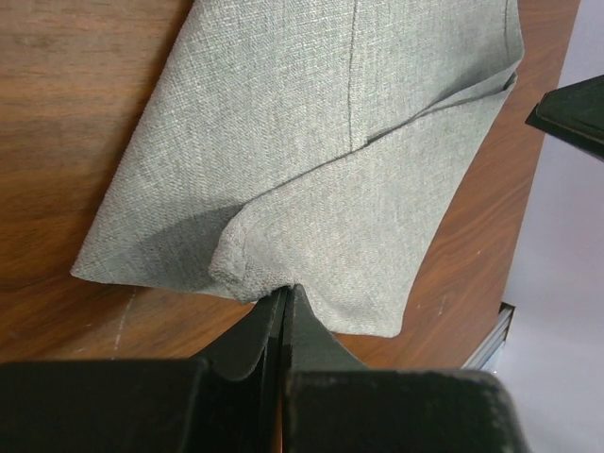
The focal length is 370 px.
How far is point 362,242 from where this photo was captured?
23.3cm

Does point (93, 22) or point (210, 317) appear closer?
point (93, 22)

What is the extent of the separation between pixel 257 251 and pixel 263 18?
0.301 ft

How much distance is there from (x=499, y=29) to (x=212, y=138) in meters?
0.259

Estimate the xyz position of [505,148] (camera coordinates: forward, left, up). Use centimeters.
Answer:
(38.1, -20.6, 8.5)

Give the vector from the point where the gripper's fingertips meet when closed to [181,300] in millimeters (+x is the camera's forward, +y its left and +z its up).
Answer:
(12, 47, -7)

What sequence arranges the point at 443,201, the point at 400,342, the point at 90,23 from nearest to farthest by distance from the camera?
the point at 90,23 < the point at 443,201 < the point at 400,342

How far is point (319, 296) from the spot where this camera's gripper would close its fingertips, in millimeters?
61

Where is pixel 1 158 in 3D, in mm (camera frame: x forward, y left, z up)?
(103, 87, 20)

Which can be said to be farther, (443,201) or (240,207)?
(443,201)

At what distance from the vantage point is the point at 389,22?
193mm

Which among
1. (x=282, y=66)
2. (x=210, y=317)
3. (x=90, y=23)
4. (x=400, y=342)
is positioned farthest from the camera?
(x=400, y=342)

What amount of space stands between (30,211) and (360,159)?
151 millimetres

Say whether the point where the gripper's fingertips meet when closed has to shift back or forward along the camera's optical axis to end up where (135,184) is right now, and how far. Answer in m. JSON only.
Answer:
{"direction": "back", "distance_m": 0.028}

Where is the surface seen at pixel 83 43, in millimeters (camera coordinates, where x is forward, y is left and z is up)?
(108, 67, 55)

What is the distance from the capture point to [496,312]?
0.599 m

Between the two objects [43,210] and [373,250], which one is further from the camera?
[373,250]

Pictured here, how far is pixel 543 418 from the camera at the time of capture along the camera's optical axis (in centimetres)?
68.0

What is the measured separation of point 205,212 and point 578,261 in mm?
601

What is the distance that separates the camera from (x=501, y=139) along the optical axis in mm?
367

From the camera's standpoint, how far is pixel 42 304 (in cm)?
12.2

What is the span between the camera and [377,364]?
1.080ft

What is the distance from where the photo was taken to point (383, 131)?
21.8cm

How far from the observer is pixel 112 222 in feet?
0.389

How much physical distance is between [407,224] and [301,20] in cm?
16.1

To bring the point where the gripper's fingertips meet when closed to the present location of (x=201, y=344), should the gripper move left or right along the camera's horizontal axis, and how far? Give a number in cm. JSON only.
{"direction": "left", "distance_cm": 4.3}

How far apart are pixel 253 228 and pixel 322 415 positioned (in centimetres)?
13.4
